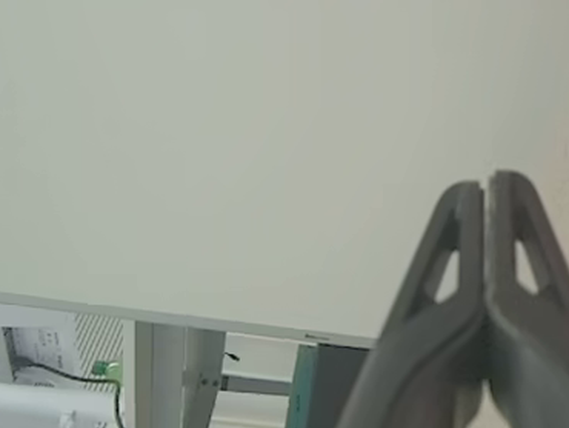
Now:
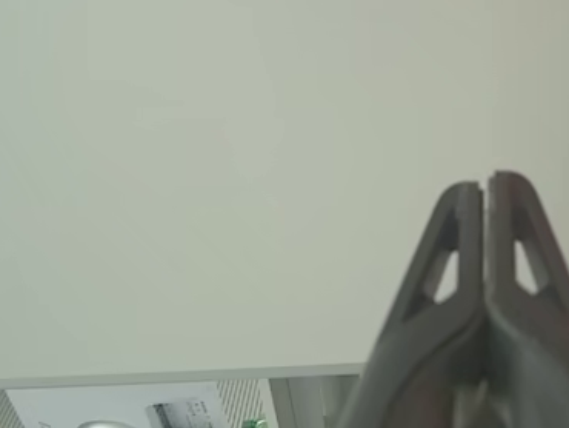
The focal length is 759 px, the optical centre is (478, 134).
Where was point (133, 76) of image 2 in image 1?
out of view
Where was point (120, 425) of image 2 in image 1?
out of view
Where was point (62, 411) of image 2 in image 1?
out of view
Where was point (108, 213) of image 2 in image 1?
out of view
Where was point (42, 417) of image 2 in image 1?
out of view
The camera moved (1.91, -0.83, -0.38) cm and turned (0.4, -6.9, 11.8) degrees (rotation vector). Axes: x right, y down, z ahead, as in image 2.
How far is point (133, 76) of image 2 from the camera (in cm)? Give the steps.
Same point in image 1: out of view, so can't triangulate
Depth by eye: about 79.8 cm
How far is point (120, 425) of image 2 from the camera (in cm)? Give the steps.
Same point in image 1: out of view, so can't triangulate
Depth by eye: about 128.4 cm
